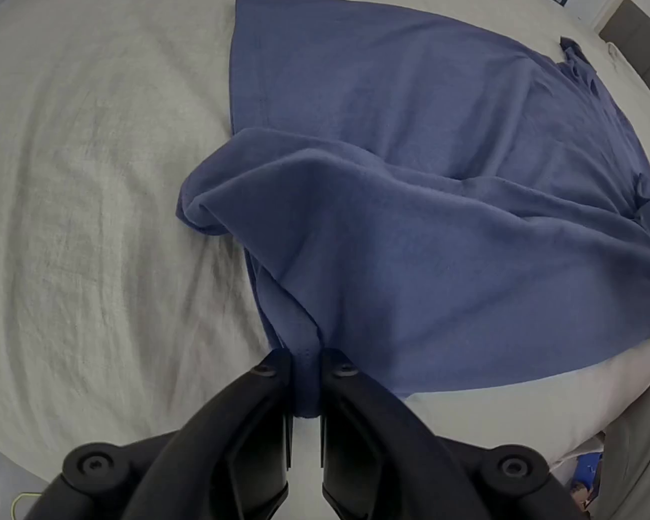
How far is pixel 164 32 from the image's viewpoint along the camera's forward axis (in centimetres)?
15.1

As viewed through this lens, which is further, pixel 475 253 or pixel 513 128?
pixel 513 128

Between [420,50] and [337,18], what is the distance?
74 mm

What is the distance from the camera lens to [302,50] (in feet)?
0.53

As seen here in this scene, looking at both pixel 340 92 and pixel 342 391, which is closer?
pixel 342 391

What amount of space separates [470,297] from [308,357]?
0.09 metres

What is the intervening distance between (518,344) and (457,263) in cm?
7.3

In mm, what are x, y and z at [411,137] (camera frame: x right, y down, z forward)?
(54, -73, 158)

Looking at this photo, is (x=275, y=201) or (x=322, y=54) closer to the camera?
(x=275, y=201)

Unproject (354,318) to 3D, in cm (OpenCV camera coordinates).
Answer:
(1.3, 2.7, 12.8)

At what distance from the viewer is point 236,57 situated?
0.502ft

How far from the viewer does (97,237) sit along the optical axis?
0.369 feet

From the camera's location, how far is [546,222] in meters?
0.15

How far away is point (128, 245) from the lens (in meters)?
0.12

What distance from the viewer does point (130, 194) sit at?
12.1 cm

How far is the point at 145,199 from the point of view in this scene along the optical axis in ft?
0.40

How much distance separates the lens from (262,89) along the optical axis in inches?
5.86

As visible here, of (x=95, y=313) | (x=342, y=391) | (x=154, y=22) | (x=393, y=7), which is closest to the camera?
(x=342, y=391)

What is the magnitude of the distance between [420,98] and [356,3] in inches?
5.11

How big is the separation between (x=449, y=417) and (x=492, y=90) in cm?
25.2

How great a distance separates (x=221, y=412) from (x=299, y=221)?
8.3 centimetres

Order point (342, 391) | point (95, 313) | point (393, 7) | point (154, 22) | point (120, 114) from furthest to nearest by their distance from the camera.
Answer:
point (393, 7) > point (154, 22) > point (120, 114) > point (95, 313) > point (342, 391)

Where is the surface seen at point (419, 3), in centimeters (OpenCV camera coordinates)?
(11.5, -28.6, 22.2)
